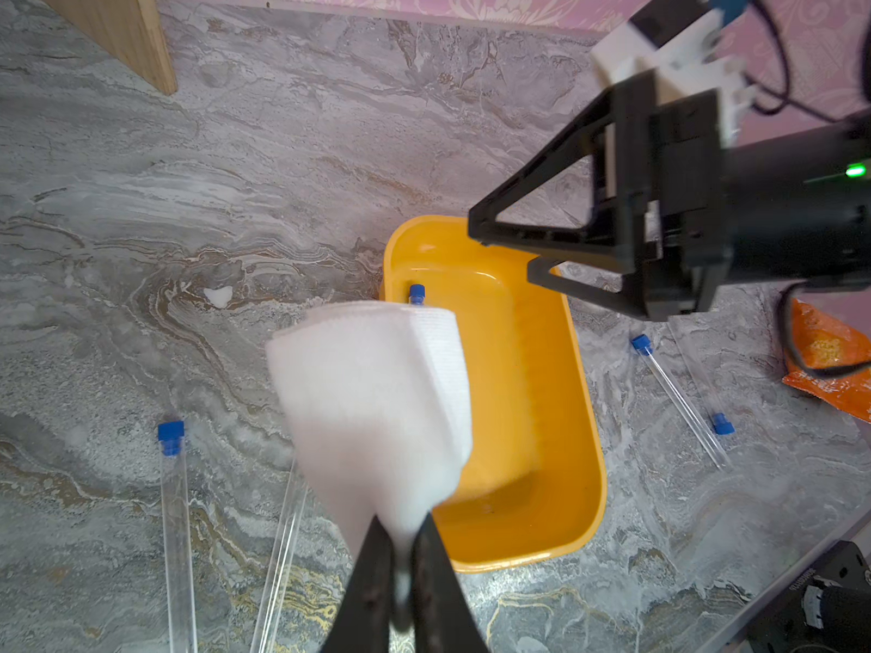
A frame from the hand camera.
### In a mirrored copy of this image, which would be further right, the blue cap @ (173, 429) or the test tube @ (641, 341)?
The blue cap

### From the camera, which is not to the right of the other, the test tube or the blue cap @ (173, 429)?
The blue cap

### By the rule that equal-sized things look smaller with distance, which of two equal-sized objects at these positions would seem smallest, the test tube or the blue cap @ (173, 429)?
The test tube

